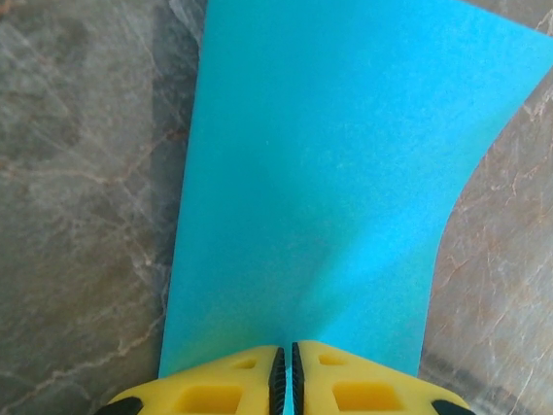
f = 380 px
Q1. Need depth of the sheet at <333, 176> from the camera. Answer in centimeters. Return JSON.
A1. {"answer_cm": 8.6}

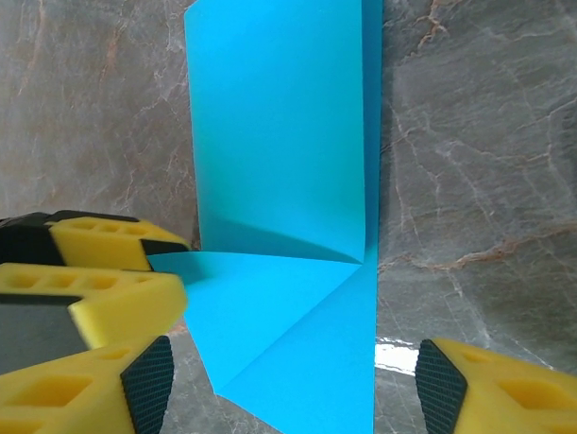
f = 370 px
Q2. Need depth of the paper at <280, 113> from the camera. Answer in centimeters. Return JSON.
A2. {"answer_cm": 13.8}

